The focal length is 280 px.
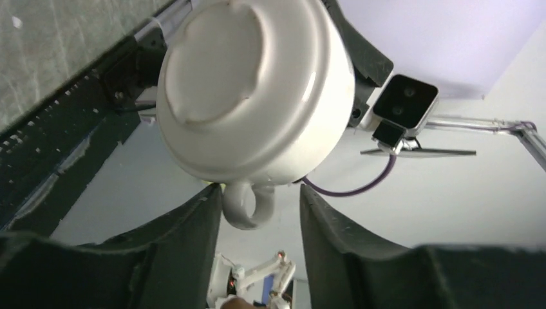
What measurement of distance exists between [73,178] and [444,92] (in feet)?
3.15

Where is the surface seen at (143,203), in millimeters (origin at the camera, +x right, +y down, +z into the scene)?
(-247, 90, 532)

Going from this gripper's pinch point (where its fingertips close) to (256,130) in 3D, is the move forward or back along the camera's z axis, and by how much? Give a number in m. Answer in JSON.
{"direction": "back", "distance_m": 0.034}

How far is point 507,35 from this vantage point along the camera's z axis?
0.72 meters

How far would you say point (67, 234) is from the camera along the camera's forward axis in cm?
35.0

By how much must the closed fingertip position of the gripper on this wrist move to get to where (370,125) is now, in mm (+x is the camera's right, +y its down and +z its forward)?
(96, -46, 105)

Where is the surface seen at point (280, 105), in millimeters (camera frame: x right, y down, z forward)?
(3, -20, 112)

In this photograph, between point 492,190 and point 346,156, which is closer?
point 346,156

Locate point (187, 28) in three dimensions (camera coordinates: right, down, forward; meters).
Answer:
(-0.042, -0.063, 0.136)

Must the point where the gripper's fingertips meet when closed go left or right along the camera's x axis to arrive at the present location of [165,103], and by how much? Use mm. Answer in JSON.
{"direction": "left", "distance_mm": 49}

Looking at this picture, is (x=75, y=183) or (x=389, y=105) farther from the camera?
(x=75, y=183)

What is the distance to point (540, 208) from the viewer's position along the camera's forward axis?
4.241 ft

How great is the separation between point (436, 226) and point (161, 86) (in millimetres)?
1619

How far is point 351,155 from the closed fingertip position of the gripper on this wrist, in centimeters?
92.4

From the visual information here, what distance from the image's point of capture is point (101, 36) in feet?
1.26

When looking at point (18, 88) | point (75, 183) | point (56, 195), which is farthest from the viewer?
point (75, 183)

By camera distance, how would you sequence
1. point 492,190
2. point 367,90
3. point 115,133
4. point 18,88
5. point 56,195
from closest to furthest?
1. point 367,90
2. point 18,88
3. point 56,195
4. point 115,133
5. point 492,190

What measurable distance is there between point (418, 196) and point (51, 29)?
134.7 cm

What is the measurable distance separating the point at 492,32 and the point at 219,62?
0.89 metres

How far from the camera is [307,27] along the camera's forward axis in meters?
0.11

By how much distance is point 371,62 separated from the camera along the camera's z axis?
0.665 feet

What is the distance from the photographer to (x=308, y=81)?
0.357 feet

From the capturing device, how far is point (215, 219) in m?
0.14

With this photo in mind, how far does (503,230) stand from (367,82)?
1728mm

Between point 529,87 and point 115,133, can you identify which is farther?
point 529,87

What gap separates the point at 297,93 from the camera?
0.360 ft

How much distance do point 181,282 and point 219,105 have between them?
7.1 cm
